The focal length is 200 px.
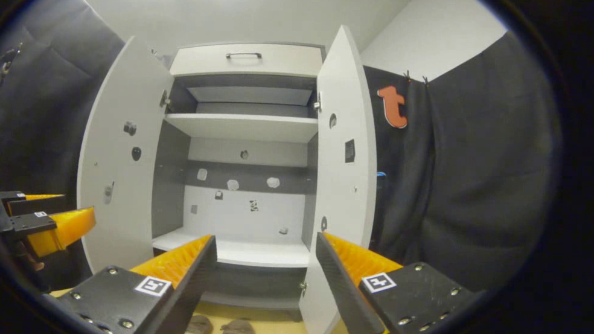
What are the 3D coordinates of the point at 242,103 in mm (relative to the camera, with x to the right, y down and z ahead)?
(-222, -301, 739)

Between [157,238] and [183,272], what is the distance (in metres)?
0.566

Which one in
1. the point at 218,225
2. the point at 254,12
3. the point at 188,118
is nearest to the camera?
the point at 188,118

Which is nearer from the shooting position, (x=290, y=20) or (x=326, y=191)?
(x=326, y=191)

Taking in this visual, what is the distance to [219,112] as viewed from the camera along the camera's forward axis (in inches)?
28.46

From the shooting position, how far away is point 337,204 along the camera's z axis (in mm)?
342

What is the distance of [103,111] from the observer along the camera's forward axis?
207 millimetres

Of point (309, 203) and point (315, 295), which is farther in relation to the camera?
point (309, 203)

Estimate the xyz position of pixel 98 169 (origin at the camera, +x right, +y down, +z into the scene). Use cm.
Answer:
(-36.6, 1.4, 21.6)

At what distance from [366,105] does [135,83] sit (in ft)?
1.598

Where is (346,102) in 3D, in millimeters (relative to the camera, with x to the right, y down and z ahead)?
(93, -130, 324)

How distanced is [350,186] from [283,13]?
201.5 cm

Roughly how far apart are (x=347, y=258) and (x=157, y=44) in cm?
272.4

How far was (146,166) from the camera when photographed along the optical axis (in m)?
0.392

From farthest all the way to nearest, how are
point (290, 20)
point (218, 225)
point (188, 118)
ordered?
point (290, 20)
point (218, 225)
point (188, 118)

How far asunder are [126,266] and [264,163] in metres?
0.630

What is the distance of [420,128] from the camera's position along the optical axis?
0.923 meters

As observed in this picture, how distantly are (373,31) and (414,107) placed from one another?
139.6cm

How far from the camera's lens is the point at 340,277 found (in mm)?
93

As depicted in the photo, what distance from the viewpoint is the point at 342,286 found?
0.087m

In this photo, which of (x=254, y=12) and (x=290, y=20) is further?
(x=290, y=20)

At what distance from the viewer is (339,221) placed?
0.320 meters

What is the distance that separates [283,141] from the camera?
0.752 metres
